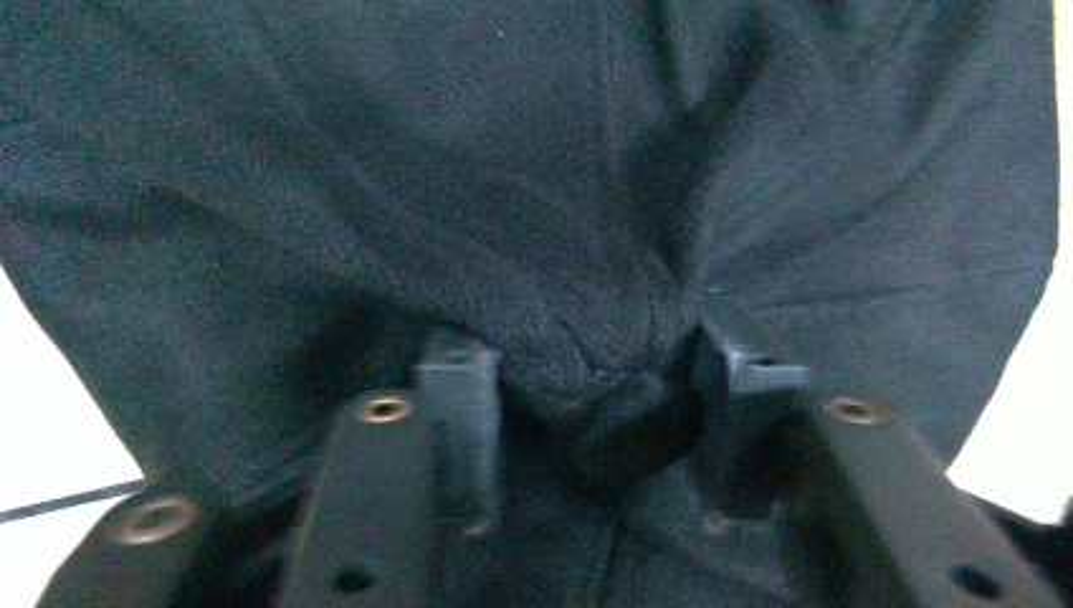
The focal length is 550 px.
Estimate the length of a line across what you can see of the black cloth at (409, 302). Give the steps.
True span ≈ 24.4 cm
Edges: (26, 302), (1036, 302)
Span in pixels = 1036 - 26 = 1010 px
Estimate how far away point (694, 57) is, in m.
0.11
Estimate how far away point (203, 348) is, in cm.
9.8
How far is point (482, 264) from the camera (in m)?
0.10
